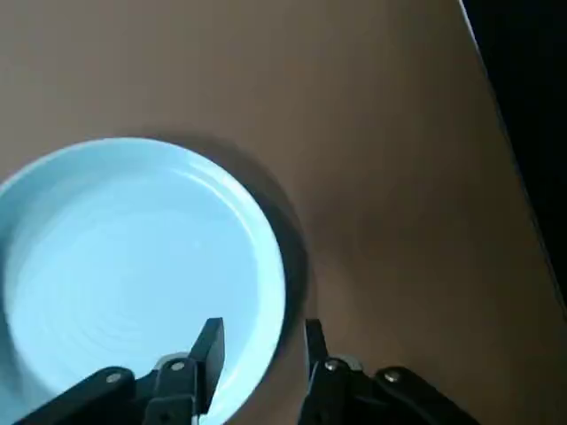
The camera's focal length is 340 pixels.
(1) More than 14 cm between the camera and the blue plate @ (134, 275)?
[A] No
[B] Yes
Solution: B
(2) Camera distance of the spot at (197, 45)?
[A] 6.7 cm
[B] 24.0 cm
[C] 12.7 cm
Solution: B
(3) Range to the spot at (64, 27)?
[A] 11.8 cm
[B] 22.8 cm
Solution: B
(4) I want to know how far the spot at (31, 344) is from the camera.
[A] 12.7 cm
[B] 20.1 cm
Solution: B
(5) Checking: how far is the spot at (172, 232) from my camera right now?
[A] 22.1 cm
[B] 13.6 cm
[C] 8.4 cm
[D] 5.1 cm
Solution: A
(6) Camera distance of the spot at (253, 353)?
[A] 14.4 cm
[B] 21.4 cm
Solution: B
